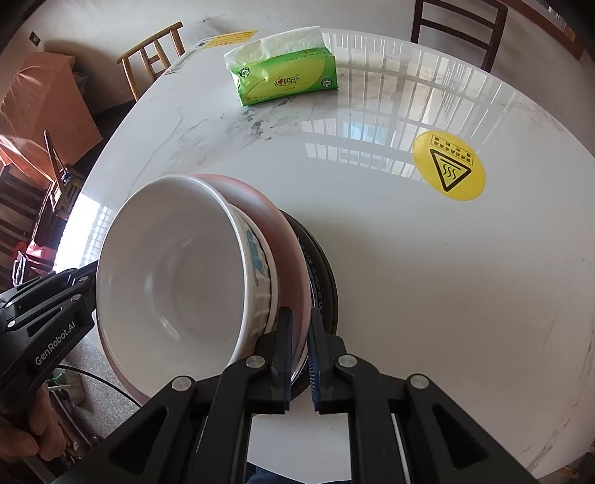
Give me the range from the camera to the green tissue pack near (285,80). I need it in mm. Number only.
250
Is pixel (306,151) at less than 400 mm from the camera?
yes
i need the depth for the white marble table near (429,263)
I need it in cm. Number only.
19.7
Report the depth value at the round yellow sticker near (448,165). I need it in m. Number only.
0.223
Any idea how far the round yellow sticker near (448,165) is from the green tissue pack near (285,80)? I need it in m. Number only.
0.221
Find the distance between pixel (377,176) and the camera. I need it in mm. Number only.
231
